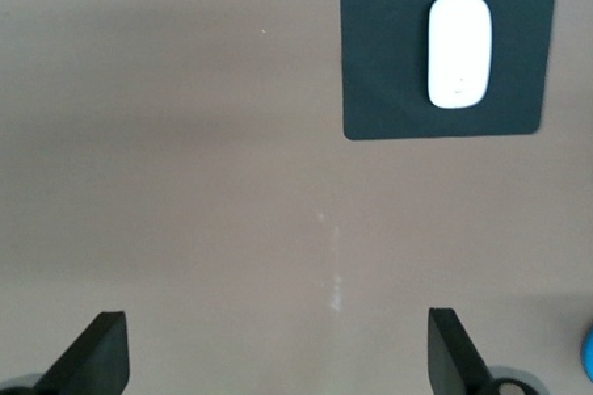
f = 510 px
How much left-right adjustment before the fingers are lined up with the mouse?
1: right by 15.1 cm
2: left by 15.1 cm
1: right by 15.1 cm
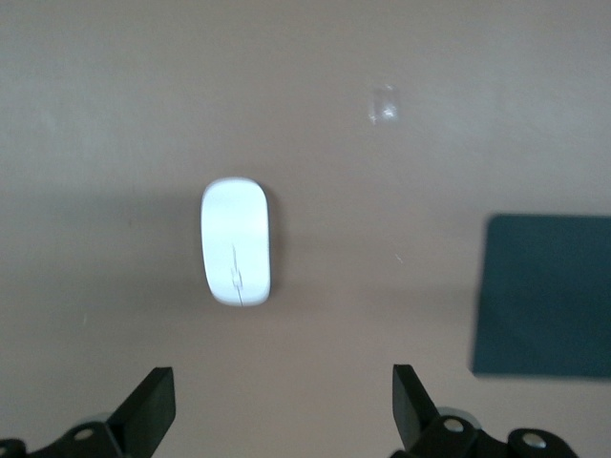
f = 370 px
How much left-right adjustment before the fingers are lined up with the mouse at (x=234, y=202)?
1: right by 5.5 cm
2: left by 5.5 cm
2: left by 5.5 cm
